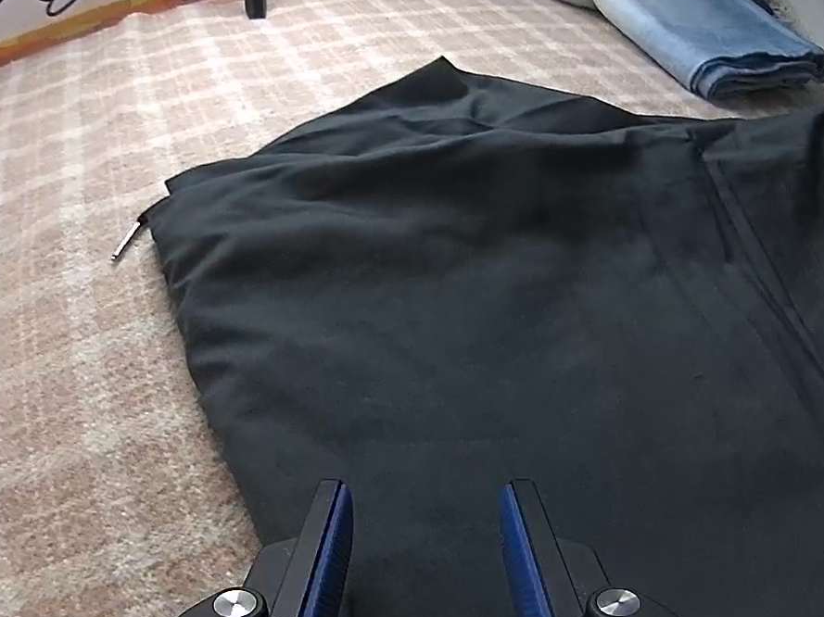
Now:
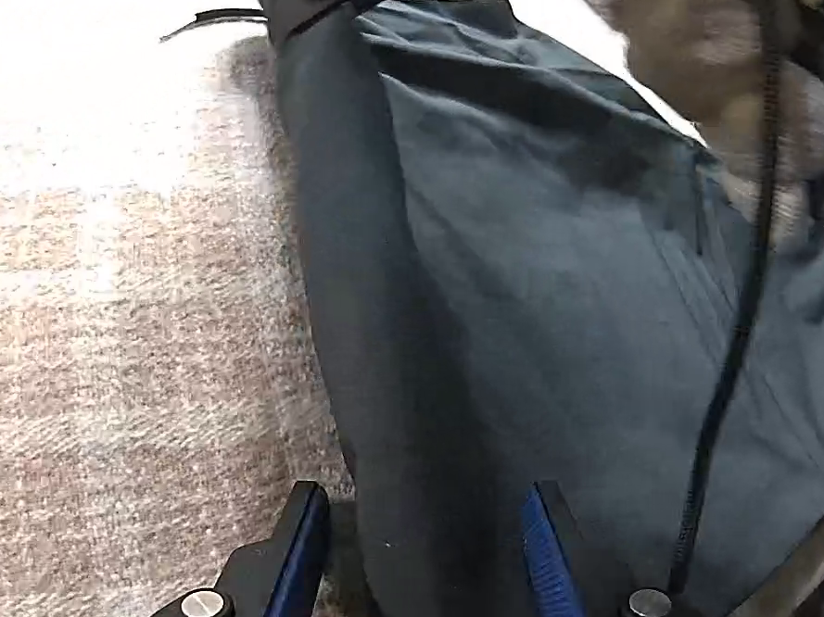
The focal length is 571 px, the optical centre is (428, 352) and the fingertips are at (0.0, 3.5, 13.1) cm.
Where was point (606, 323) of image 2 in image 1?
[635, 422]
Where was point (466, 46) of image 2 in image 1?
[415, 134]
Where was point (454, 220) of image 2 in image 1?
[444, 366]
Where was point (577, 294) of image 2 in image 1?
[597, 393]
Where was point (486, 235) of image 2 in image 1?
[482, 366]
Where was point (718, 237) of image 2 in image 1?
[745, 227]
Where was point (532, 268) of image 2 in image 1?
[539, 381]
